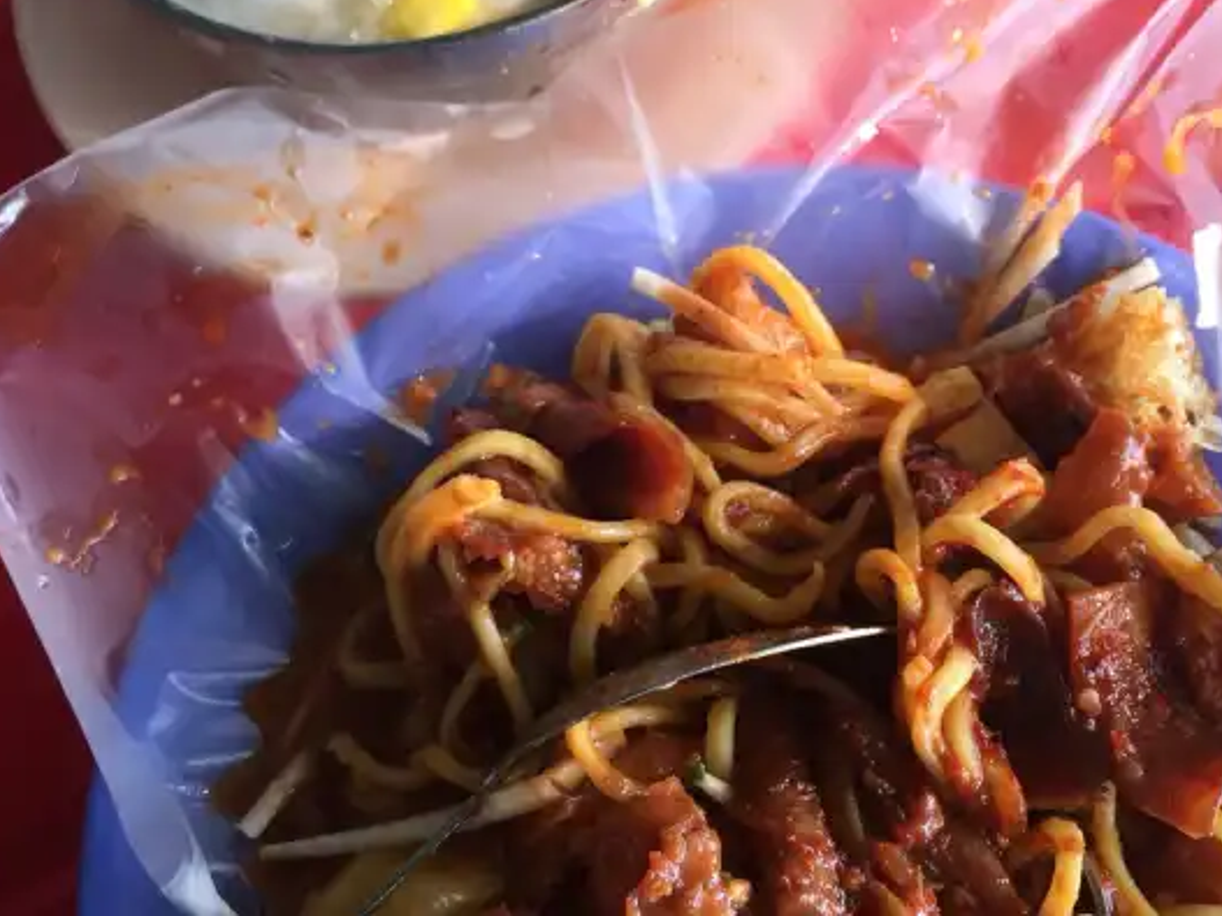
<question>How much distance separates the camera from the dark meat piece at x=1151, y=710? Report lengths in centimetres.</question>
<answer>The depth is 32.7 cm.</answer>
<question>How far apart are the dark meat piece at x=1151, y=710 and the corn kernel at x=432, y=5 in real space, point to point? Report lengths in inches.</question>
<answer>That's roughly 5.5 in.</answer>
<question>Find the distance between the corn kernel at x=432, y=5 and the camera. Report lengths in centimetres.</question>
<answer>Roughly 36.3 cm.</answer>
